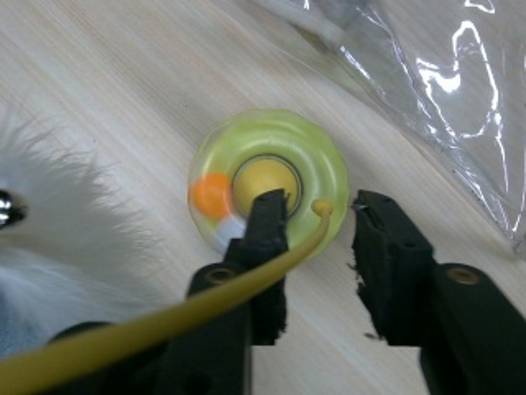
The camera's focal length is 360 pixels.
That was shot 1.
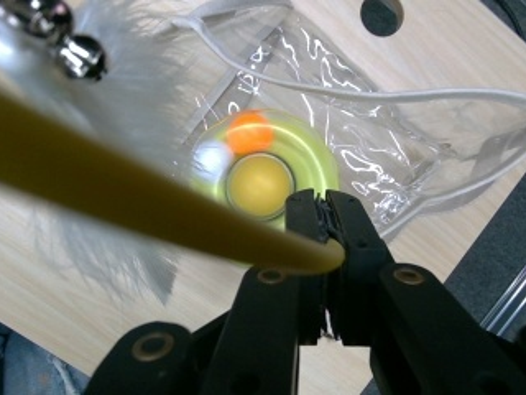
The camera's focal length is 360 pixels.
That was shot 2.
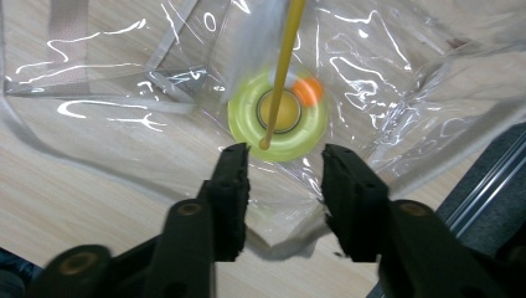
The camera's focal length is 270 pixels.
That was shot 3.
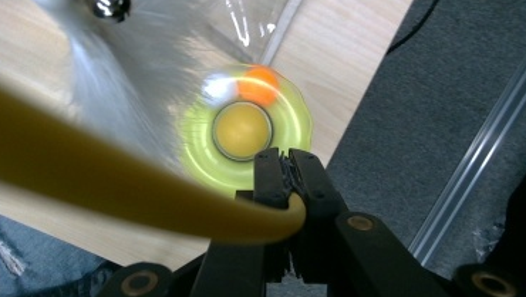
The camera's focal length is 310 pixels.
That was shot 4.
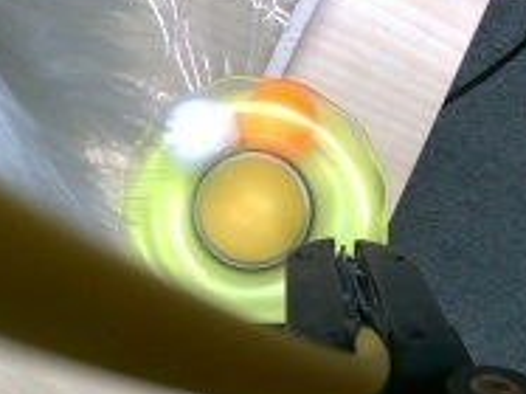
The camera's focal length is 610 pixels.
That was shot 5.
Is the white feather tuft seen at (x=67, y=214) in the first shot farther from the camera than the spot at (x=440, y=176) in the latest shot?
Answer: Nope
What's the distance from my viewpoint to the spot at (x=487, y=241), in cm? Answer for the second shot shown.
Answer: 108.9 cm
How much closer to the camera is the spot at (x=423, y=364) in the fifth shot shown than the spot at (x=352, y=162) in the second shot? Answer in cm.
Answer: 32.3 cm
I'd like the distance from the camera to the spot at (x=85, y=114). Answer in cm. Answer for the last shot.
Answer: 36.5 cm
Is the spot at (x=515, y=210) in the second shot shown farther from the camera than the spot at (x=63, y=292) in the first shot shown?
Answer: Yep
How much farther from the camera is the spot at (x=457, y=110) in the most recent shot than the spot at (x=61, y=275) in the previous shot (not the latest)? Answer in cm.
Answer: 70.3 cm
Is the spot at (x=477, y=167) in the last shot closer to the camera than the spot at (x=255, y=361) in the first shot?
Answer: Nope
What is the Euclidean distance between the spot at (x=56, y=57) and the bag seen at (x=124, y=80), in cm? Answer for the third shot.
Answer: 6.8 cm
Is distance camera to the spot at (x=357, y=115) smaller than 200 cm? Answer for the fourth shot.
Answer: Yep
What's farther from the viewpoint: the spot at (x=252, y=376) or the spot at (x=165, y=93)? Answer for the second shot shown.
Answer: The spot at (x=165, y=93)
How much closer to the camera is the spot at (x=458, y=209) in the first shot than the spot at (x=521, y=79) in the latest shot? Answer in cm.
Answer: 82.4 cm
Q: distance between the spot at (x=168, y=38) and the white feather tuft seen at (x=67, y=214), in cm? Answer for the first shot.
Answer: 14.0 cm
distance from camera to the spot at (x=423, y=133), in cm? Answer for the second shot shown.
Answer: 39.7 cm
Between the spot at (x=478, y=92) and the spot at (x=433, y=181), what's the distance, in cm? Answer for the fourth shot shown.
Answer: 31.6 cm
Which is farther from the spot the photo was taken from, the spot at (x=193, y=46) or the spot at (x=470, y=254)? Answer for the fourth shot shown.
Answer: The spot at (x=470, y=254)
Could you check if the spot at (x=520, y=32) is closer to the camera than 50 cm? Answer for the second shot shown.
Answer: Nope
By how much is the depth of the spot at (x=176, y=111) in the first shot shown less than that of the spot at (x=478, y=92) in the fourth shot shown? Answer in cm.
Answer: 75.5 cm
